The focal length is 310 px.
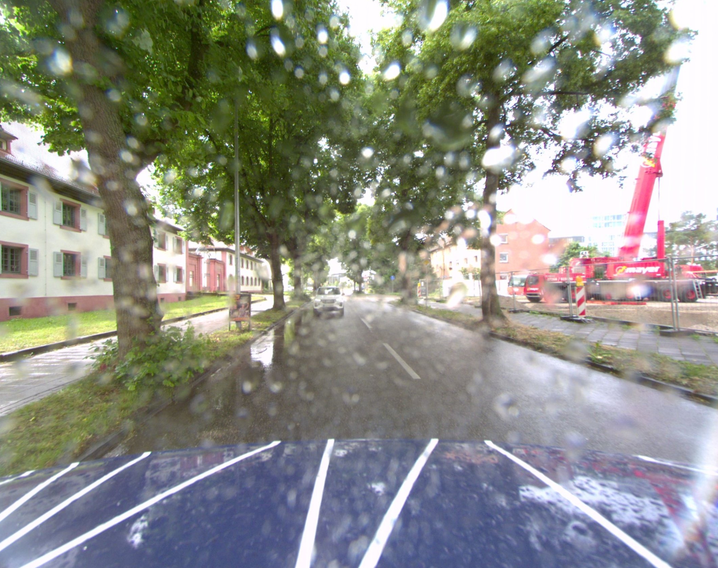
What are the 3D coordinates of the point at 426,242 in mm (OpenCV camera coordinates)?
(4713, -2957, 22714)

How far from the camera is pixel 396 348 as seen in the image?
792 centimetres

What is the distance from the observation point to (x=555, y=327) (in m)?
11.2

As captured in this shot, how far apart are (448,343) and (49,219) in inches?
822

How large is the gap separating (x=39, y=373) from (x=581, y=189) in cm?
1464

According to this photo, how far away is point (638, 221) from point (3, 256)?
4397 centimetres

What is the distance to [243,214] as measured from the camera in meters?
15.2

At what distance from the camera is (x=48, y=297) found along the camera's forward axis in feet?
49.0

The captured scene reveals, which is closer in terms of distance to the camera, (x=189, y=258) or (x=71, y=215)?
(x=71, y=215)

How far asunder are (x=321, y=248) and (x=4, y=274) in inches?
1384

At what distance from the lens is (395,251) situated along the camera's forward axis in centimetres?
2131

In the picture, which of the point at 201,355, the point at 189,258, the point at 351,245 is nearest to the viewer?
the point at 201,355

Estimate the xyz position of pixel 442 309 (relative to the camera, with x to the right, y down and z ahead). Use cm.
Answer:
(507, 157, 1958)

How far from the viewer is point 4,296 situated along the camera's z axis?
42.0 ft

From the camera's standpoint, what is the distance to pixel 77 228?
16964 mm

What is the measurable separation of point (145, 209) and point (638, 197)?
37.3 m

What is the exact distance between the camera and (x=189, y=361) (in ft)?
14.8

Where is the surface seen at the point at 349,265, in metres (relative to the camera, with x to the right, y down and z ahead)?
(-2.22, -3.65, 60.60)

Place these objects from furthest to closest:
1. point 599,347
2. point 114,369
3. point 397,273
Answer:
point 397,273, point 599,347, point 114,369

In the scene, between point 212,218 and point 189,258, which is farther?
point 189,258

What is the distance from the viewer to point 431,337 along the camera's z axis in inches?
387

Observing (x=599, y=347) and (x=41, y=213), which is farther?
(x=41, y=213)

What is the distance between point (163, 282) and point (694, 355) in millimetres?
31181
